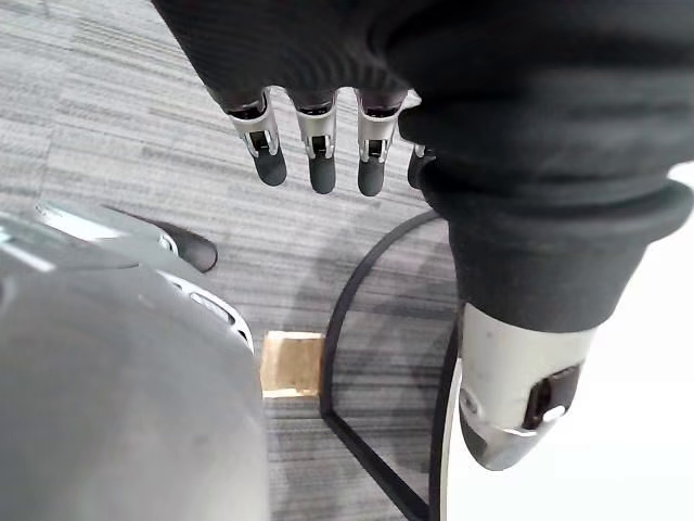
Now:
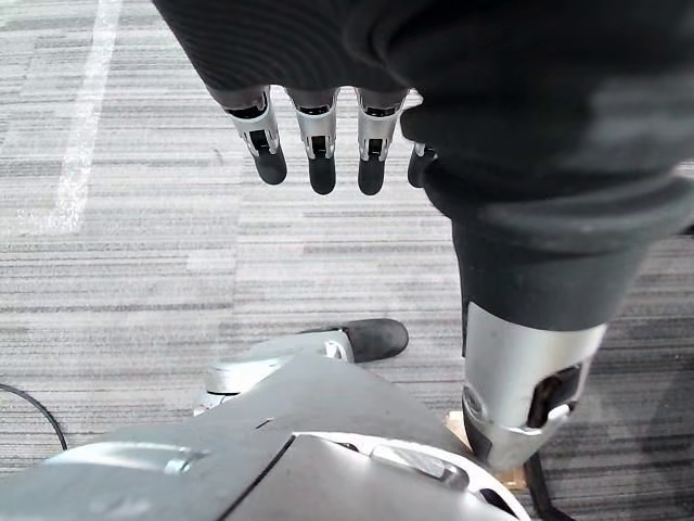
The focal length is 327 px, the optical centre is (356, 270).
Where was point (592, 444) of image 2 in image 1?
[377, 367]
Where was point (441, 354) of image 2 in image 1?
[273, 282]
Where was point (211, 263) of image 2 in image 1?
[18, 138]
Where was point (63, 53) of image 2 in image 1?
out of view
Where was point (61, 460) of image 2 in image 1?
out of view
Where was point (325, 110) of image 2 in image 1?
on the gripper
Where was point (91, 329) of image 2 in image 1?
out of view
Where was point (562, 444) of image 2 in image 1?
[354, 365]
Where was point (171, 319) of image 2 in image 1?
out of view
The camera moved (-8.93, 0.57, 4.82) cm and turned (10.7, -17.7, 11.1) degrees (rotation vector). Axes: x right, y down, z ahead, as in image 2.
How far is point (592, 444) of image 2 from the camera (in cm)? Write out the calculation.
Same point in image 1: (377, 367)
Lens distortion: small
Corrected for the turn = (377, 367) rotated by (-10.7, 17.7, -11.1) degrees = (519, 432)
Parallax in x = 519 - 592 = -73 px
Pixels from centre = 519 - 356 = 163 px
Depth = (focal length * move right - pixels from centre * move ahead) / parallax = (327 * (-8.93) - 163 * 4.82) / (-73) = (-2920.11 - 785.66) / (-73) = -3705.77 / (-73) = 50.8 cm
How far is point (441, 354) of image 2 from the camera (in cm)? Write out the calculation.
Same point in image 1: (273, 282)
Lens distortion: small
Corrected for the turn = (273, 282) rotated by (-10.7, 17.7, -11.1) degrees = (384, 349)
Parallax in x = 384 - 441 = -57 px
Pixels from centre = 384 - 356 = 28 px
Depth = (focal length * move right - pixels from centre * move ahead) / parallax = (327 * (-8.93) - 28 * 4.82) / (-57) = (-2920.11 - 134.96) / (-57) = -3055.07 / (-57) = 53.6 cm
